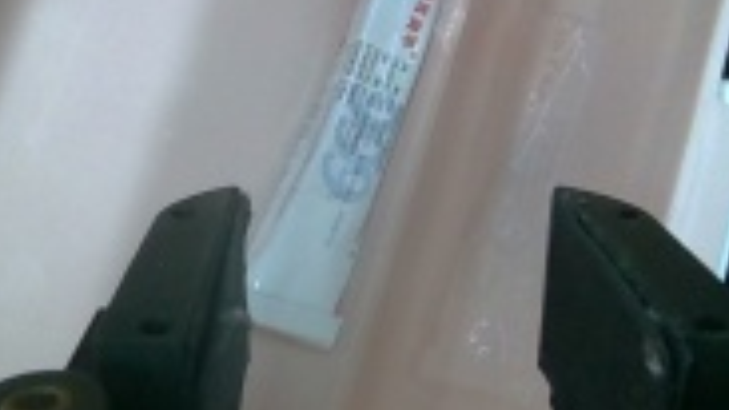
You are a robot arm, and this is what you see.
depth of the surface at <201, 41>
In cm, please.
Looks like 24.2 centimetres.
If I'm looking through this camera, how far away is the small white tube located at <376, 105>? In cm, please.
About 24.2 centimetres.
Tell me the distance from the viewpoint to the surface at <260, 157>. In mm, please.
246 millimetres.
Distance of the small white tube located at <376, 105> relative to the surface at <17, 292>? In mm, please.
Roughly 109 millimetres.
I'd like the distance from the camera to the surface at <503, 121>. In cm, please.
The depth is 22.9 centimetres.
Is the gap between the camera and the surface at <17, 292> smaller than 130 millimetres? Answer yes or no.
No.
